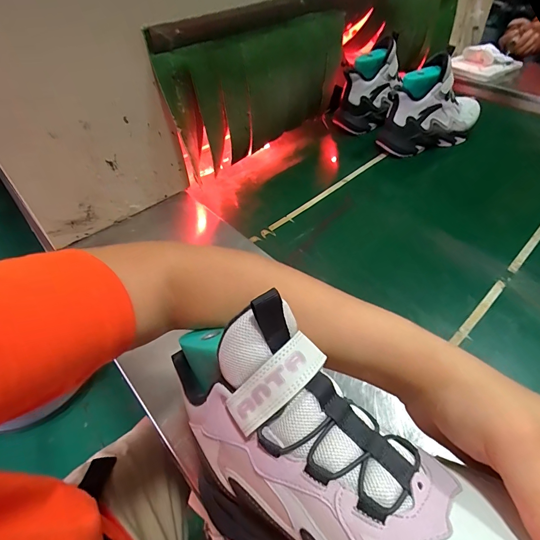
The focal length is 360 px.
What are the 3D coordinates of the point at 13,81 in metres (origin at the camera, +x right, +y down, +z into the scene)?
(-0.257, -0.189, 0.357)

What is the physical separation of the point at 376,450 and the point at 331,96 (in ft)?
2.52

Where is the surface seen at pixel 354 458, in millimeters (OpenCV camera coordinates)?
(41, 93, 175)

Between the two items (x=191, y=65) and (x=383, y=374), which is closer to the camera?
(x=383, y=374)

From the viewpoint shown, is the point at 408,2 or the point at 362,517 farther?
the point at 408,2

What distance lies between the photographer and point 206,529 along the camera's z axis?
0.85m

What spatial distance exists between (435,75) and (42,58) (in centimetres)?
63.4

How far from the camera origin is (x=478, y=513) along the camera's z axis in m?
0.16

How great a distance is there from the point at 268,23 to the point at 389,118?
0.29 meters

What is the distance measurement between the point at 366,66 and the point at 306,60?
5.77 inches

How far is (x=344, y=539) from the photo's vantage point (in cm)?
16.1

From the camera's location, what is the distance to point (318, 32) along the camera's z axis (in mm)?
626

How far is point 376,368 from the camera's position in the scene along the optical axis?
21.6cm

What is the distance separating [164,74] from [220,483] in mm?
513

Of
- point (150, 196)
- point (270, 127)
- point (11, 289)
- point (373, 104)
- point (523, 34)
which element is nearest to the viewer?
point (11, 289)

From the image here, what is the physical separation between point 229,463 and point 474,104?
844mm

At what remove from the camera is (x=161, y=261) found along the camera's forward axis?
241 millimetres

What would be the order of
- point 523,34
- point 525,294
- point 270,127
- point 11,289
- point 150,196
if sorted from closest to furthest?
1. point 11,289
2. point 525,294
3. point 150,196
4. point 270,127
5. point 523,34

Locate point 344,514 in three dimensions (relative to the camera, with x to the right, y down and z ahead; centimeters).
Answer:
(3.4, 11.2, 16.3)

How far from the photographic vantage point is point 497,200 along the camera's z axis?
872mm

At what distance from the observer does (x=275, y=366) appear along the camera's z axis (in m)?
0.19

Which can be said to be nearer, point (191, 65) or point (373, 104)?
point (191, 65)

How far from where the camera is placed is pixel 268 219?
1.936 ft
